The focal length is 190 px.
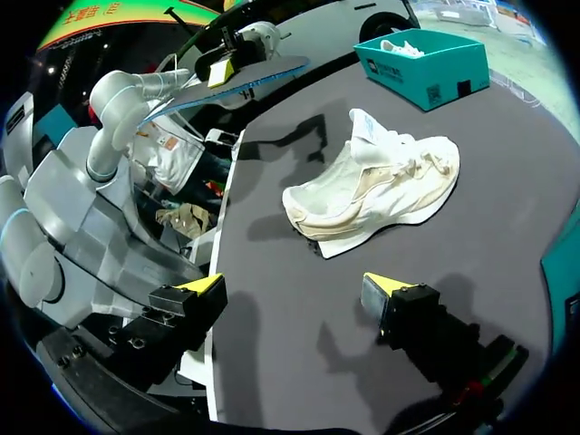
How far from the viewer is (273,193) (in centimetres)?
47.3

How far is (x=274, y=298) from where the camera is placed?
0.309 m

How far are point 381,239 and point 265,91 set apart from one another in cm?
260.7

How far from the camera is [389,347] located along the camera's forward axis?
17.1 cm

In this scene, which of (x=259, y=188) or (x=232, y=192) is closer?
(x=259, y=188)

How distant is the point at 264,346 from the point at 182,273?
1.715 feet

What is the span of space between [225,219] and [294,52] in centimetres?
236.3

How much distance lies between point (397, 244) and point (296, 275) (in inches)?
6.70

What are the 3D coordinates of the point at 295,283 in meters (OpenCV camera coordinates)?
(0.003, 0.124, 0.303)

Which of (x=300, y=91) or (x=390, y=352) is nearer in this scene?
(x=390, y=352)

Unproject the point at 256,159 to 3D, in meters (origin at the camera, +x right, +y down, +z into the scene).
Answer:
(-0.131, -0.168, 0.641)

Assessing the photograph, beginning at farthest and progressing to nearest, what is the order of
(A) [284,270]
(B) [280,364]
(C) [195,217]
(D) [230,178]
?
(C) [195,217]
(D) [230,178]
(A) [284,270]
(B) [280,364]

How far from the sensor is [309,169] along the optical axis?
17.45 inches

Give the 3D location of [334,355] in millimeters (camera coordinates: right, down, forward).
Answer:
(56, 201, 201)

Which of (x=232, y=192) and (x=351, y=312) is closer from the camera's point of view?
(x=351, y=312)

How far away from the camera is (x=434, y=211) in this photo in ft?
0.732

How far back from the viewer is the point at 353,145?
185 millimetres

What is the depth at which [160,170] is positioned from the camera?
90.5 centimetres

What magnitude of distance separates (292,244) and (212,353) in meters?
0.309

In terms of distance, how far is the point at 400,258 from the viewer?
0.757ft

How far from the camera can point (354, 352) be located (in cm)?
19.0

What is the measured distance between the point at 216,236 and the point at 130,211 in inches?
14.20

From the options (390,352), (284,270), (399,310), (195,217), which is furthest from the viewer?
(195,217)
